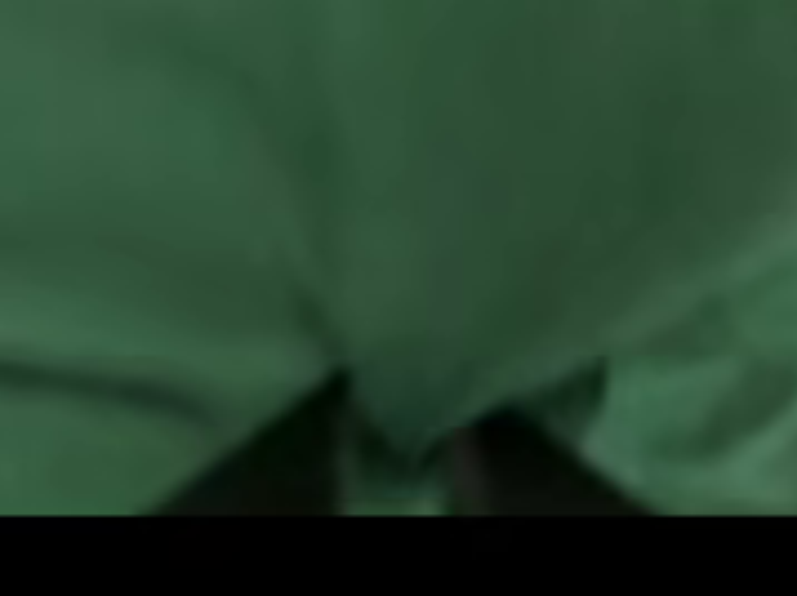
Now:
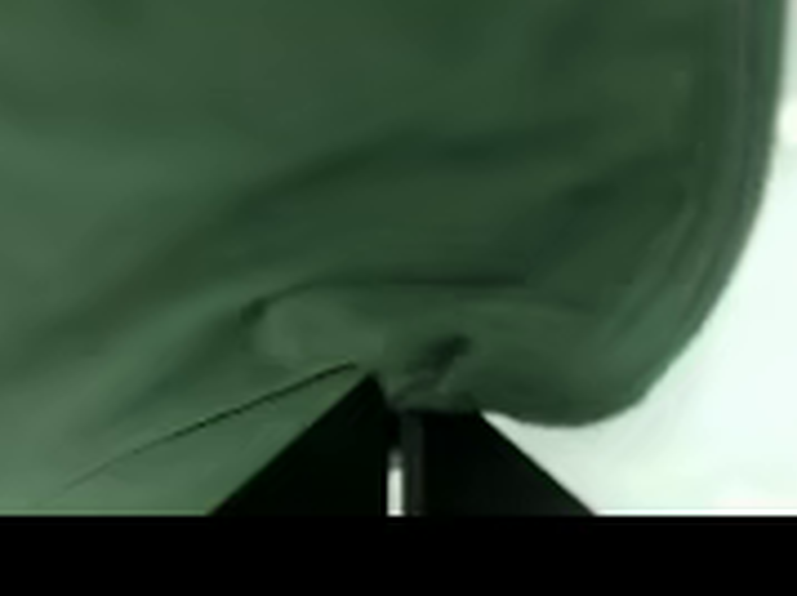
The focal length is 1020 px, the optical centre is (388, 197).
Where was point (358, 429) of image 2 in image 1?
on the gripper
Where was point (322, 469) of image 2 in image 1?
on the gripper
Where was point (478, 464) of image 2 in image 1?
on the gripper
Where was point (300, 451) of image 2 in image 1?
on the gripper
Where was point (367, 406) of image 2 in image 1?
on the gripper
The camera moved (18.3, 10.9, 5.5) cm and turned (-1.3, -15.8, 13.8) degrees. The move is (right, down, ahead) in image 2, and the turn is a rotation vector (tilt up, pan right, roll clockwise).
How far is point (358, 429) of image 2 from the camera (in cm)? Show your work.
Match in image 1: it moves with the camera, so can't triangulate
Depth ≈ 16.0 cm
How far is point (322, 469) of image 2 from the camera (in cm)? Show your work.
Match in image 1: it moves with the camera, so can't triangulate
Depth ≈ 14.5 cm
